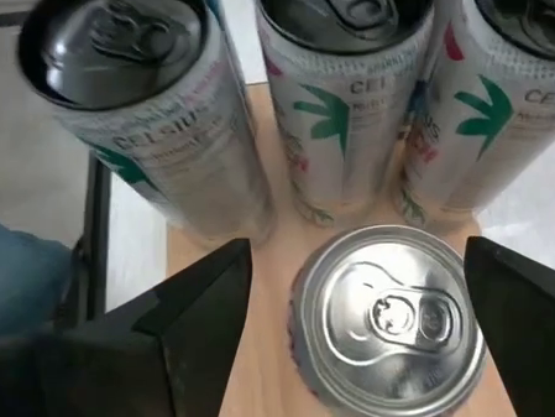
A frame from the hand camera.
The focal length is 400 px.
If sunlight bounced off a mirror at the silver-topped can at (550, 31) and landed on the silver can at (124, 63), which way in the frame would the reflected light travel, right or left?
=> left
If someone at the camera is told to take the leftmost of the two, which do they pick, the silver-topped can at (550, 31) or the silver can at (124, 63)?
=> the silver can
